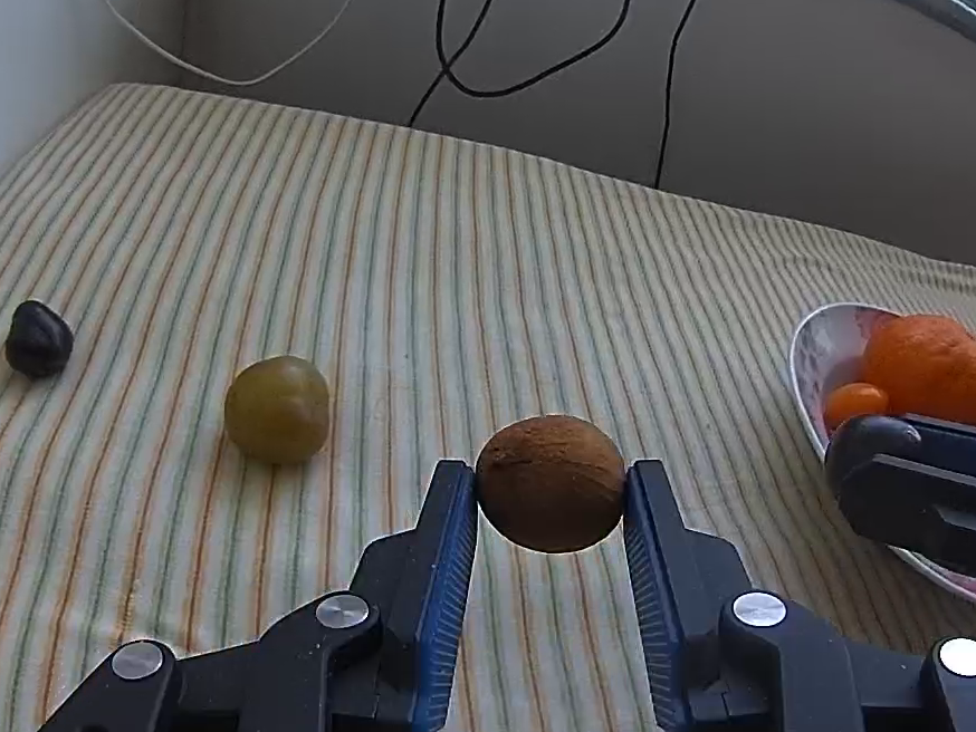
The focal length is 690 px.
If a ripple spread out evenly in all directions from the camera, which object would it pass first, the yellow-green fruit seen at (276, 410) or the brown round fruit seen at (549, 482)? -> the brown round fruit
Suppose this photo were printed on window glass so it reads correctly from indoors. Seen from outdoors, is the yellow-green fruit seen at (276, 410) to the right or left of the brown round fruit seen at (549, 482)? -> right
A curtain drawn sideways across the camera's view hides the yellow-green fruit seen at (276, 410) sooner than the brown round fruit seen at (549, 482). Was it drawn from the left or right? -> left
